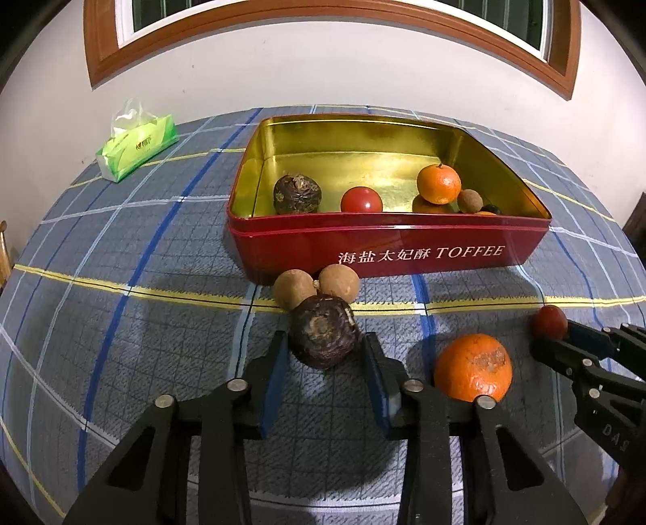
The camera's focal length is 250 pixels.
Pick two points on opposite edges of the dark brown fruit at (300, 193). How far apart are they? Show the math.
Physical size ~ 3.7 cm
Endpoints: (273, 195), (321, 193)
Size in the image = sqrt((321 - 273)**2 + (195 - 193)**2) = 48 px
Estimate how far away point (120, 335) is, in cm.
12.4
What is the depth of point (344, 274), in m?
0.130
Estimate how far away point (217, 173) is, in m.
0.243
